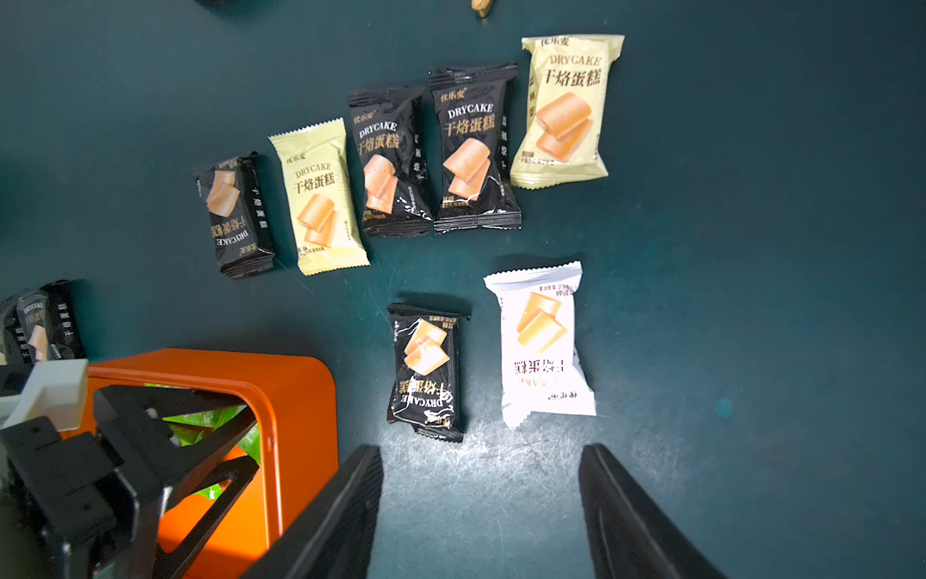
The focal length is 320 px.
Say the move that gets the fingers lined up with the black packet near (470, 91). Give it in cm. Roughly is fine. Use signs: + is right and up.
0, 10
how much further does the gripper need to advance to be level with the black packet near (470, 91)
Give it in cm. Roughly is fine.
16
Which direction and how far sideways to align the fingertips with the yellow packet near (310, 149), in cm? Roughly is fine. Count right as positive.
-11
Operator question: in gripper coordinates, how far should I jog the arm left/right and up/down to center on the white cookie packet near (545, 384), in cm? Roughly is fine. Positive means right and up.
5, -5
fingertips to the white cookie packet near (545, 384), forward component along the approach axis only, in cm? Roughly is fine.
8
